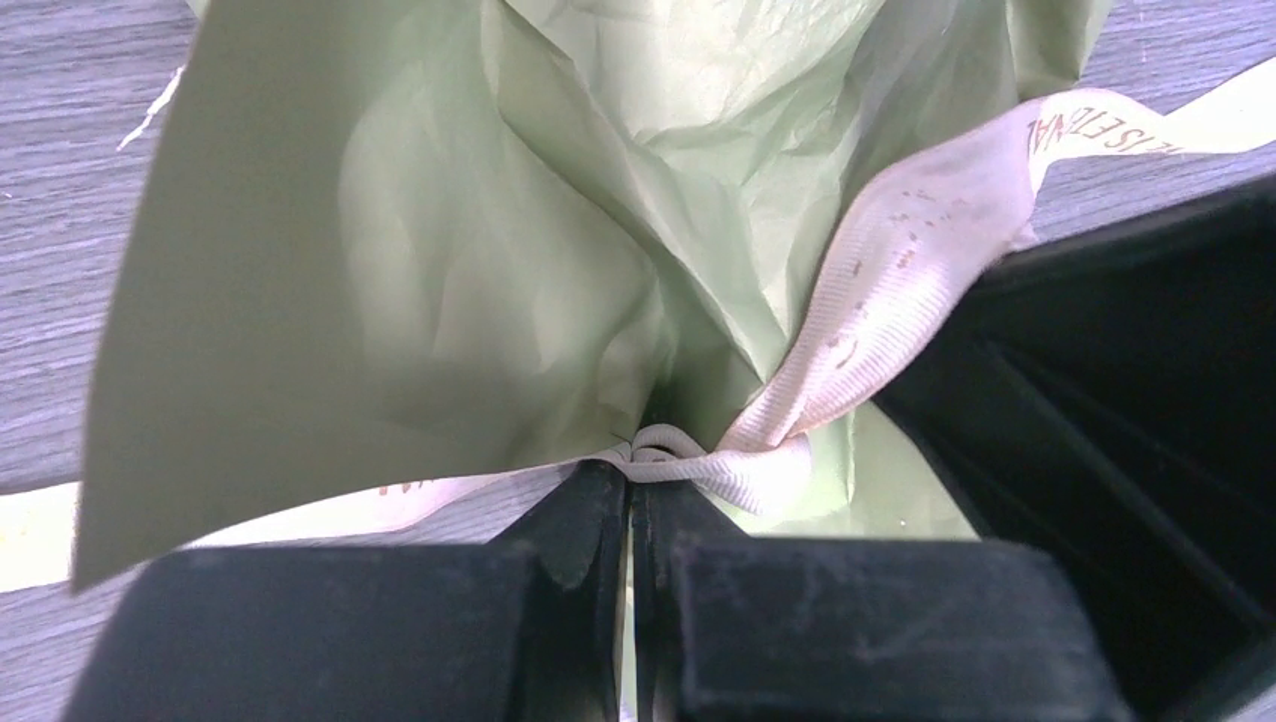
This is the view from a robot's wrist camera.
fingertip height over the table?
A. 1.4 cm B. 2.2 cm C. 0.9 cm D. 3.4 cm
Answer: D
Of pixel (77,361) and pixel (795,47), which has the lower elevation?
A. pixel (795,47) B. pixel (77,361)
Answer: B
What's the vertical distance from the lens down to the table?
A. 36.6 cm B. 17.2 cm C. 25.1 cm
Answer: B
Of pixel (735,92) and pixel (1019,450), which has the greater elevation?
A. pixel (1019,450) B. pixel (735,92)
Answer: A
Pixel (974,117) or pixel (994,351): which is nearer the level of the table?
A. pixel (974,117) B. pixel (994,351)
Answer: A
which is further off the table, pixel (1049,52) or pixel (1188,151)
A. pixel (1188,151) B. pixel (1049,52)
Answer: B
